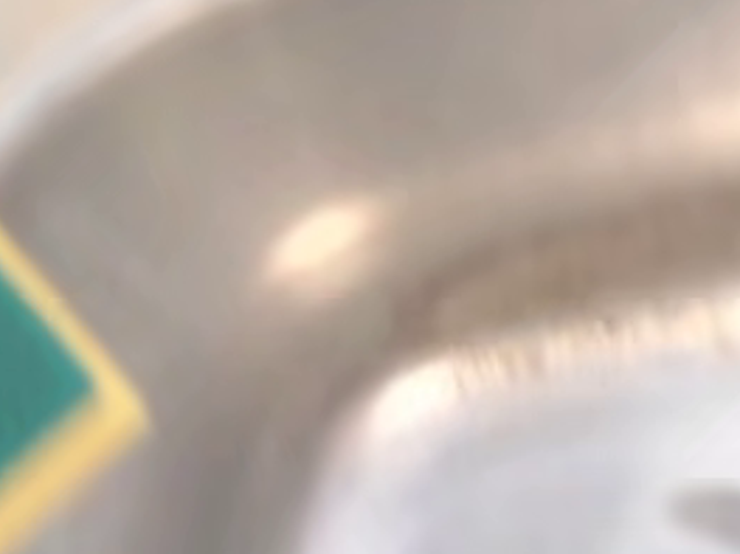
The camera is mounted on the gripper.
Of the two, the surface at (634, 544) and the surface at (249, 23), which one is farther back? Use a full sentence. Of the two, the surface at (634, 544) and the surface at (249, 23), the farther is the surface at (634, 544).
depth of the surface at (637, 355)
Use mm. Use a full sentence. From where the picture was taken, the surface at (637, 355) is about 387 mm away.
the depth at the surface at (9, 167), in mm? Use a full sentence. The surface at (9, 167) sits 237 mm from the camera.
